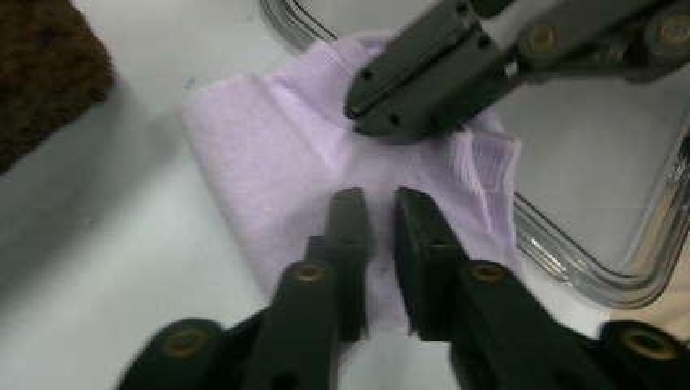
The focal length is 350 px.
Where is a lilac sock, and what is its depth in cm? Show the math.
Pixel: (326, 153)
Opposite edges: (236, 240), (498, 121)
Size in the image = sqrt((498 - 236)**2 + (240 - 121)**2) = 288 px
Actual size ~ 8.1 cm
Distance from the camera = focal length * actual size / size in the image = 350 * 8.1 / 288 = 9.8 cm
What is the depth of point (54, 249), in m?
0.10
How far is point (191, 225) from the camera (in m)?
0.11
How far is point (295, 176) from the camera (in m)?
0.09
